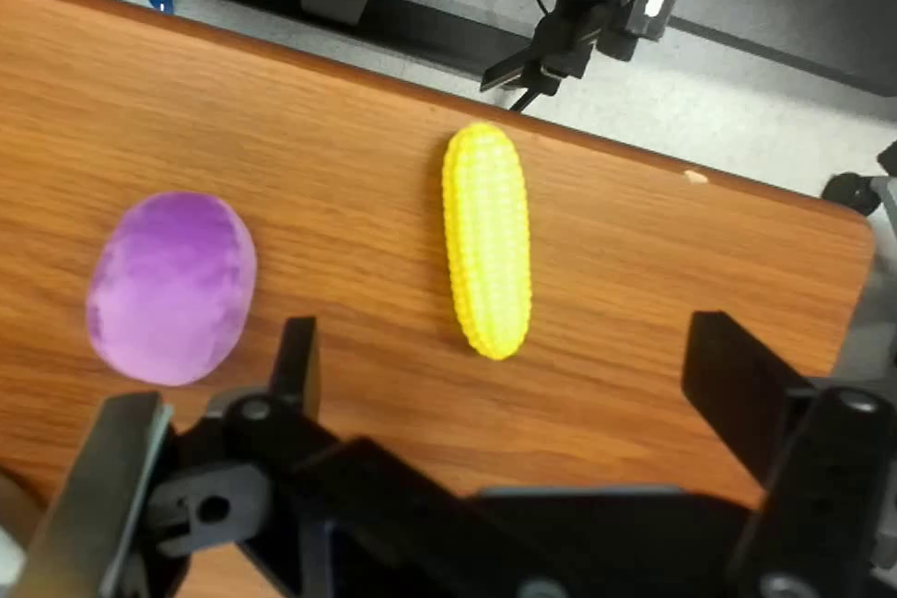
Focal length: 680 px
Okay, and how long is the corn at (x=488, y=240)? around 99 mm
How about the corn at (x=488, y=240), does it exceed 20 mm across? yes
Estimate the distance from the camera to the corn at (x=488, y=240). around 270 mm
